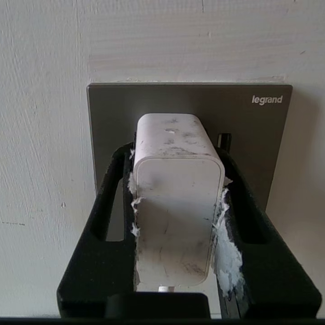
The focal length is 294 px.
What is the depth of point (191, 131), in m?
0.11
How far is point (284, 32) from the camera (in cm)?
11.9
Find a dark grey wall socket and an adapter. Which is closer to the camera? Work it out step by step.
Dark grey wall socket: at (109, 117), depth ≈ 12.9 cm
Adapter: at (177, 198), depth ≈ 9.8 cm
Depths: 9.8 < 12.9
Closer: adapter
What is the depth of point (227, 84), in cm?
12.3
